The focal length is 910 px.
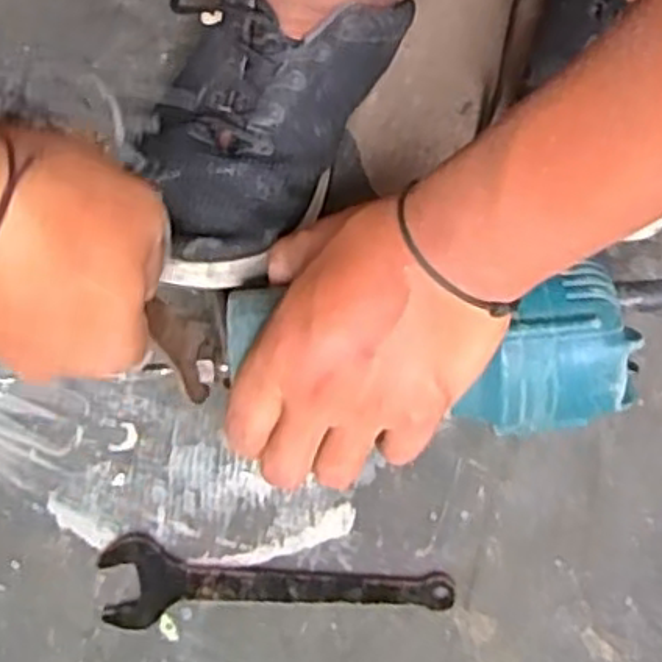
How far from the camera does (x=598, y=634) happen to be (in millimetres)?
390

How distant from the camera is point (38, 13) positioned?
0.566 metres

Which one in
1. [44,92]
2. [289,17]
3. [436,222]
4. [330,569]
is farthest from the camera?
[44,92]

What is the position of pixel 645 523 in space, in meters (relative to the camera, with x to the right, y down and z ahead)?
(0.142, 0.087, 0.413)

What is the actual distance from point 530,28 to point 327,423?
0.278 m

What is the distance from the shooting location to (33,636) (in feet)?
1.272

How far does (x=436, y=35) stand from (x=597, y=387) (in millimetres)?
283

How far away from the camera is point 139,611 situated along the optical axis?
391 mm

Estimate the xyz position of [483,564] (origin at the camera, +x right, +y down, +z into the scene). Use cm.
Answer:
(6.7, 10.2, 40.4)

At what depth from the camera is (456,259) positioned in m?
0.331

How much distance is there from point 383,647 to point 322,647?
0.025 metres

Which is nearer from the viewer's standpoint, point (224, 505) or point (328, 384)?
point (328, 384)

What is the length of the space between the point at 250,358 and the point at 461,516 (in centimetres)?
12.5

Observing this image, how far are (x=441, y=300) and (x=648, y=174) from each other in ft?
0.335

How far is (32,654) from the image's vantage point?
0.384 metres

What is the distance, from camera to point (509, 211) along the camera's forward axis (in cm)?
30.2

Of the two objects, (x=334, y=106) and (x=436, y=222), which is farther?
(x=334, y=106)

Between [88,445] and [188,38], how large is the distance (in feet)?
0.861

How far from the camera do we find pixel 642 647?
38.9 cm

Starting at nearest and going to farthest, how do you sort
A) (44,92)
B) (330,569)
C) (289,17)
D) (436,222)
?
(436,222) < (330,569) < (289,17) < (44,92)

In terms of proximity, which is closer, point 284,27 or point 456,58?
point 284,27

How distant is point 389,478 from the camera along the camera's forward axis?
423mm

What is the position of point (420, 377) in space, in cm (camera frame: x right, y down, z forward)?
(3.5, 1.8, 35.6)
